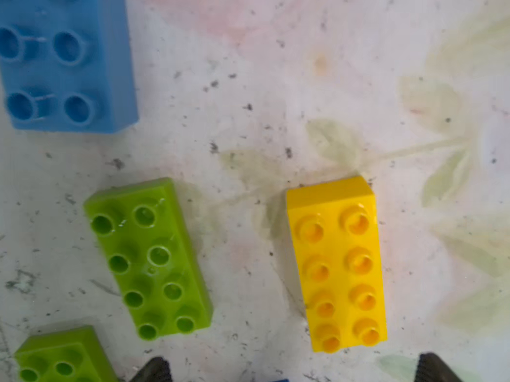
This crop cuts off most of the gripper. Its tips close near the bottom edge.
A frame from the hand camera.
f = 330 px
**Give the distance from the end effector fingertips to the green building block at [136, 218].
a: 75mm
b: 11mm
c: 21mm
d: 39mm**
a

